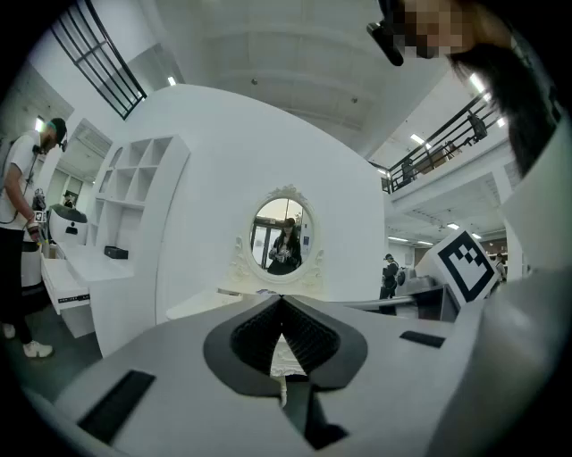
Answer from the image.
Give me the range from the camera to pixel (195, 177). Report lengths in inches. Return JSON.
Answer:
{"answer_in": 40.1}
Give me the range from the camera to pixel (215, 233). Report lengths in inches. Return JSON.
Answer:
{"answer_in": 37.5}
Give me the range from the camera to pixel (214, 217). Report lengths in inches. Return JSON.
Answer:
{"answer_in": 38.3}
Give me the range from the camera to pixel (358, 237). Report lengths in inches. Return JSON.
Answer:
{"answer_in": 40.0}
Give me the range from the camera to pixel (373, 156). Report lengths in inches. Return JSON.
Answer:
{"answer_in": 141.6}
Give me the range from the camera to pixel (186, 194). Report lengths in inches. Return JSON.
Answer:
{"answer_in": 38.9}
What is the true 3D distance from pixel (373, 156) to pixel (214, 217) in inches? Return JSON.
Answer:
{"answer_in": 191.0}
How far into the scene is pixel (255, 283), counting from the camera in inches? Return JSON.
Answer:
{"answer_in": 33.9}
